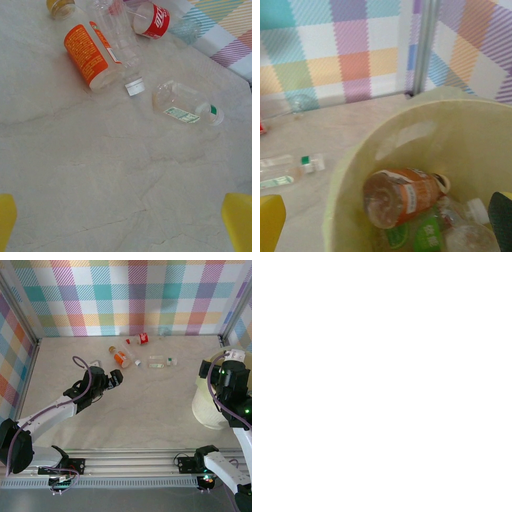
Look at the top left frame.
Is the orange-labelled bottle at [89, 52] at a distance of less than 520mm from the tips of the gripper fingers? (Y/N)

Y.

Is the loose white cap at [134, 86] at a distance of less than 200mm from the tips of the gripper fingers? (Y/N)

N.

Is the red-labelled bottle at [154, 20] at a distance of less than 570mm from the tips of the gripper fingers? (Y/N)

Y.

